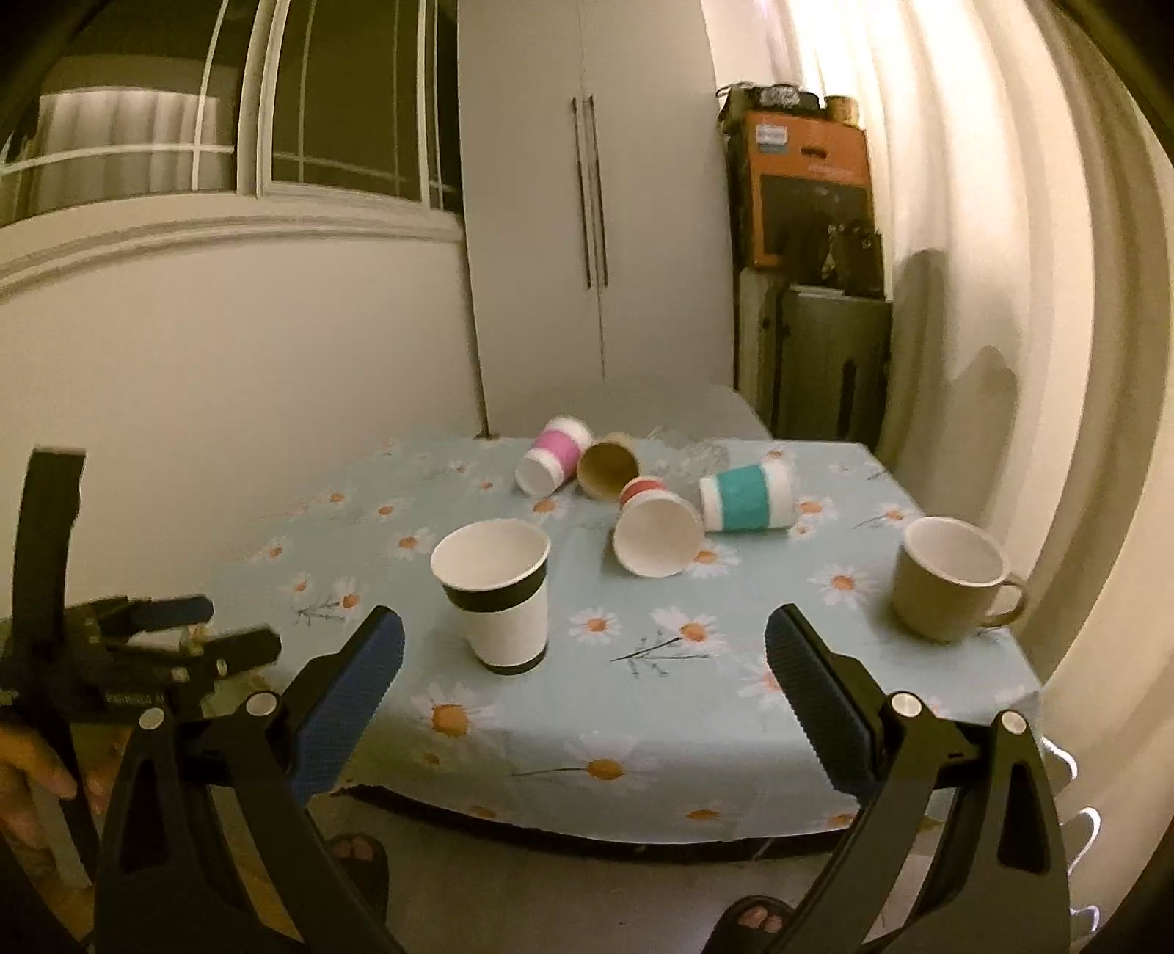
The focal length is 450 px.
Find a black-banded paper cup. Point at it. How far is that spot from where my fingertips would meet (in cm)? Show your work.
Where the fingertips would meet: at (586, 612), depth ≈ 12.9 cm
Black-banded paper cup: at (491, 564), depth ≈ 27.2 cm
Ahead = object depth - fingertip depth = 27.2 - 12.9 = 14.3 cm
Right of the fingertips ≈ -5.7 cm
Down from the fingertips ≈ 1.1 cm
Straight-line distance = sqrt(ahead^2 + right^2 + down^2) = sqrt(14.3^2 + (-5.7)^2 + 1.1^2) = 15.4 cm
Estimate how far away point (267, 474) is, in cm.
77.4
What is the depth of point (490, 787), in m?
0.276
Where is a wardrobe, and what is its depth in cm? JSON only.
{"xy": [593, 166], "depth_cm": 135.0}
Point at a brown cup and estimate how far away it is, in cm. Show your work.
Location: (609, 465)
Opposite edges: (586, 492), (632, 440)
Apparent size = sqrt((632 - 586)^2 + (492 - 440)^2) = 69 px
Actual size ≈ 8.0 cm
Depth = focal length * actual size / apparent size = 450 * 8.0 / 69 = 52.2 cm
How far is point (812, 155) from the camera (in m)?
0.962
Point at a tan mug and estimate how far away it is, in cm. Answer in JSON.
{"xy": [947, 601], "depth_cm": 23.4}
